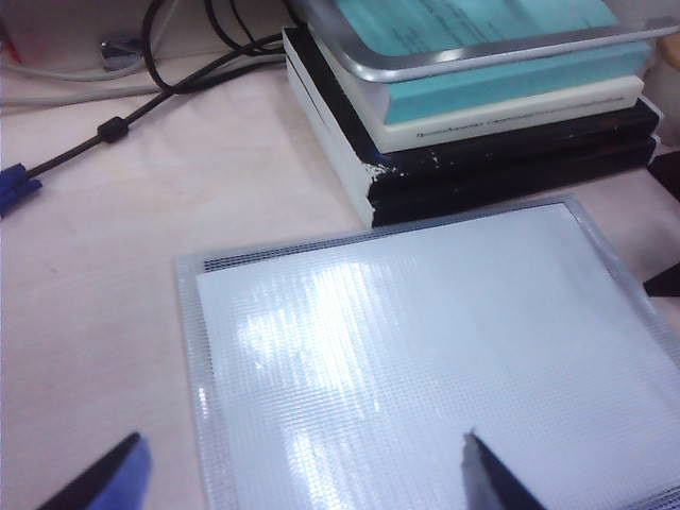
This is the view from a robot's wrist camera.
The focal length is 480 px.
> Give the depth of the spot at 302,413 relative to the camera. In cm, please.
28.8 centimetres
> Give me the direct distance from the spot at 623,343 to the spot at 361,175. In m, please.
0.221 metres
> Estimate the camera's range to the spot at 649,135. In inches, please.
17.5 inches
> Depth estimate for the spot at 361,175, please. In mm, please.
362 millimetres
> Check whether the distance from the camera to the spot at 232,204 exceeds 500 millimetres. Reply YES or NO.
NO
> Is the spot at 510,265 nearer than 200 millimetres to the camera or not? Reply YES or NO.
NO
